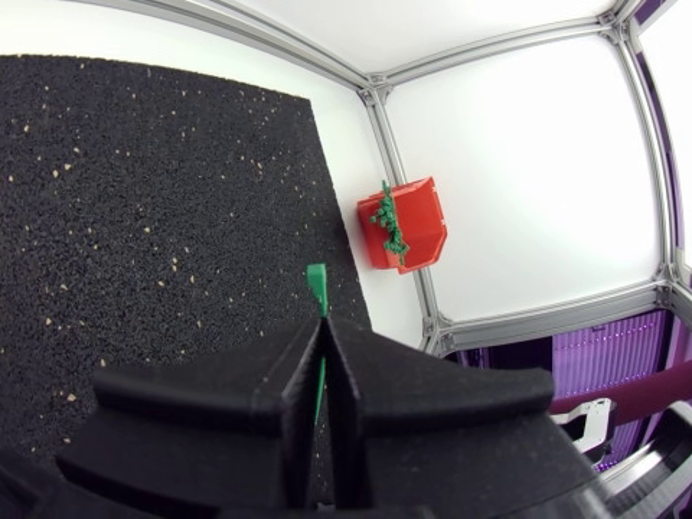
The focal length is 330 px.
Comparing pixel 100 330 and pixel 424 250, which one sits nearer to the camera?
pixel 100 330

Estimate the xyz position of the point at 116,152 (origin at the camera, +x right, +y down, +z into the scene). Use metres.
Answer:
(-0.178, -0.081, 0.197)

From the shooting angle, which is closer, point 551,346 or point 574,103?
point 574,103

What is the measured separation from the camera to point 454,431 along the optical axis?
0.130 feet

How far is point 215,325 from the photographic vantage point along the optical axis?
10.60 inches

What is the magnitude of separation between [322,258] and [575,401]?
2.696 metres

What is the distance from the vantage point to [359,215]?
0.613 metres

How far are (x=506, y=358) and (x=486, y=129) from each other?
1.630 metres

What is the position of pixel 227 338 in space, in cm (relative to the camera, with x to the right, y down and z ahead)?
(-10.7, 7.3, 27.7)

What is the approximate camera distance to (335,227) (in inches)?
19.56

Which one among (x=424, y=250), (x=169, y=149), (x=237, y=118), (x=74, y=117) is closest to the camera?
(x=74, y=117)

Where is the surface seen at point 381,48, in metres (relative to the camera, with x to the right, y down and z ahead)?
(0.086, -0.463, 0.611)

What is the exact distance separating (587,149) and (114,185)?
0.924m

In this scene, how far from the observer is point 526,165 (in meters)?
0.709

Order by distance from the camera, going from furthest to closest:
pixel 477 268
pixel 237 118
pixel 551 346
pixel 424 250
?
pixel 551 346 → pixel 477 268 → pixel 424 250 → pixel 237 118

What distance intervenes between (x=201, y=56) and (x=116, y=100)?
15.3 cm

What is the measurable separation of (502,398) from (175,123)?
12.33 inches

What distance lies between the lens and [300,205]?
0.422 m

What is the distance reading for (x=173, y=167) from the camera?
0.250 meters

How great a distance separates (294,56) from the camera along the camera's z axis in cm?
47.5

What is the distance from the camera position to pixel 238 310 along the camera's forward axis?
297 mm

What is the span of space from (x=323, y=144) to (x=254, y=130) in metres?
0.198

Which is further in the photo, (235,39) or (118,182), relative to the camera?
(235,39)
